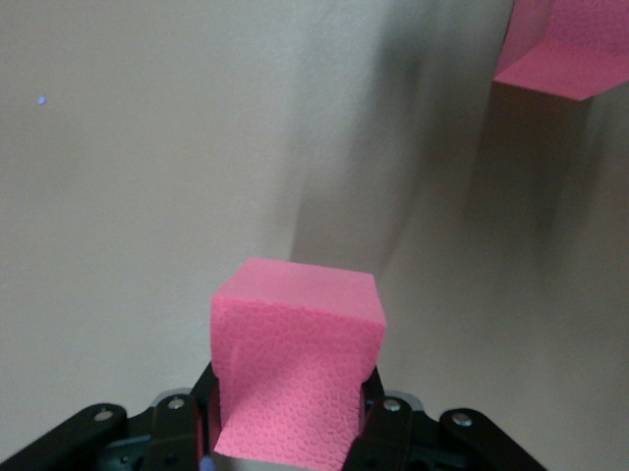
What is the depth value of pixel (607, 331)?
10 in.
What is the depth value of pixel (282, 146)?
10 in.
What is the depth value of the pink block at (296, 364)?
5 in.
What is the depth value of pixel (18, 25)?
10 in.
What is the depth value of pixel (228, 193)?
10 in.
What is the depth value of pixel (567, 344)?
10 in.
